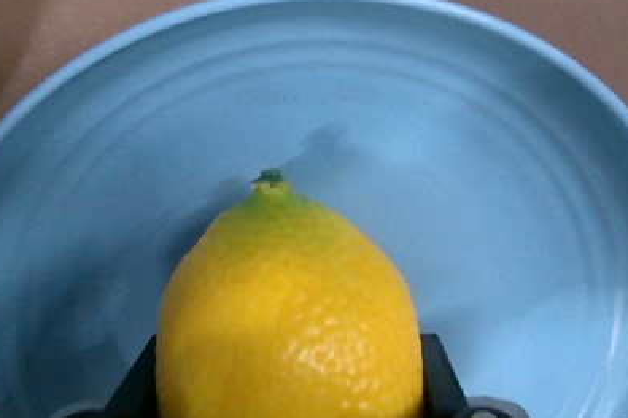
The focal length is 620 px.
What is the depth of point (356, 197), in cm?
15.7
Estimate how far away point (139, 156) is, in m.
0.15
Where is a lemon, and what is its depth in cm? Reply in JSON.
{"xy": [290, 352], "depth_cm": 10.6}
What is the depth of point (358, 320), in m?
0.11
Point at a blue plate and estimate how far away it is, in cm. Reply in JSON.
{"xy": [527, 205], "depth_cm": 15.7}
